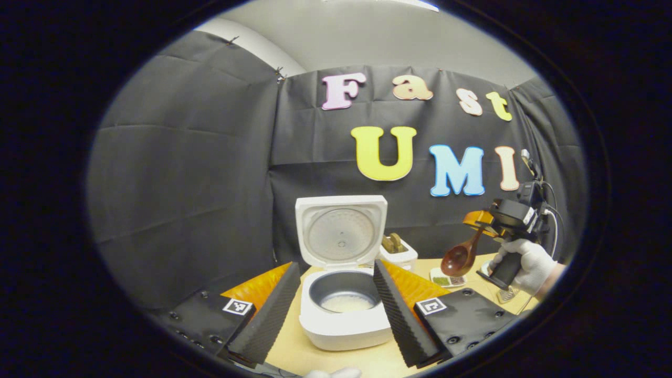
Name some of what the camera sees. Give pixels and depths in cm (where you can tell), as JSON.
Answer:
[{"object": "bench", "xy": [367, 362]}, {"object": "sectioned dish", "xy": [445, 278]}, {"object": "wooden spoon", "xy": [461, 255]}, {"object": "rice cooker", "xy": [344, 294], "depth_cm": 50.0}]

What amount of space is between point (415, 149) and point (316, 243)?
771 mm

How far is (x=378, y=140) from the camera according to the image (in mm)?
909

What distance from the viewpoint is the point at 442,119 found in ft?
2.60

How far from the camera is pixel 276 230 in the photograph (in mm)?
1058

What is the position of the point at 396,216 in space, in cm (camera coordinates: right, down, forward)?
(33.6, 15.9, 89.9)

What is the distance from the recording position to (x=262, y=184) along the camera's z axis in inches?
37.89

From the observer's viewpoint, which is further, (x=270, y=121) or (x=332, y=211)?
(x=270, y=121)

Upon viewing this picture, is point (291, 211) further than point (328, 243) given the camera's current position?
Yes

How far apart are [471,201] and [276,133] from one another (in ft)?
4.53

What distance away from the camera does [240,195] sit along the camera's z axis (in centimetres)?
80.8

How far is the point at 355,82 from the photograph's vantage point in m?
0.93

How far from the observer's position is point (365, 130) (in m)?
0.91

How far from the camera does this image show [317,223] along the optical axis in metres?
0.47

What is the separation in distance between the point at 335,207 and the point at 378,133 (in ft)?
2.17

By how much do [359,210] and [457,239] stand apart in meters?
0.82

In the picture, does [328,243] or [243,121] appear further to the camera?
[243,121]

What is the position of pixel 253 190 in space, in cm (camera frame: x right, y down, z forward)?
(-48.6, -0.7, 89.7)
